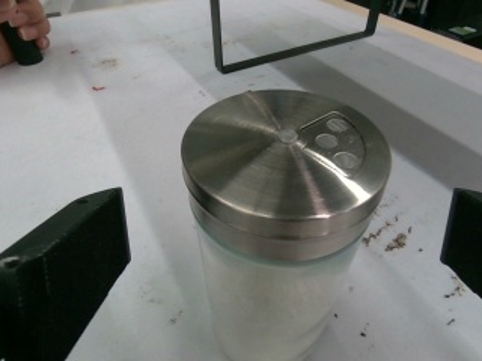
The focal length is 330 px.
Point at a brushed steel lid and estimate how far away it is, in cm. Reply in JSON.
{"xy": [286, 154], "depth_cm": 7.3}
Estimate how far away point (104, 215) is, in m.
0.080
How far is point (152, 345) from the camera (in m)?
0.140
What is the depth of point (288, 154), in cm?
7.3
